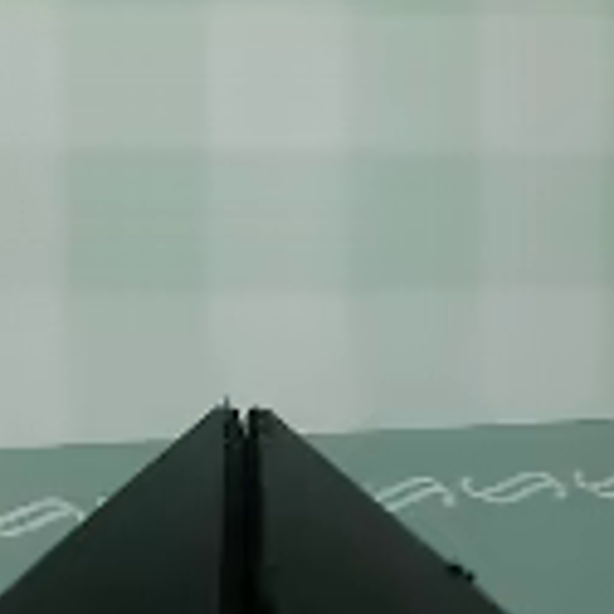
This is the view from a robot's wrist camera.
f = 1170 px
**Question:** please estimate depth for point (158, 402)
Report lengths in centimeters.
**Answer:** 31.9

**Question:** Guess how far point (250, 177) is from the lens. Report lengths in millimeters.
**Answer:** 323

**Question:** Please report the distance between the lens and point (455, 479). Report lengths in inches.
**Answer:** 13.4

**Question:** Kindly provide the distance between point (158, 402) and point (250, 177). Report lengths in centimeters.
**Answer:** 6.7

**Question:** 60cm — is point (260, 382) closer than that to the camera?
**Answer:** yes

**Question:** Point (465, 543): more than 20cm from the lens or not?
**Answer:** yes

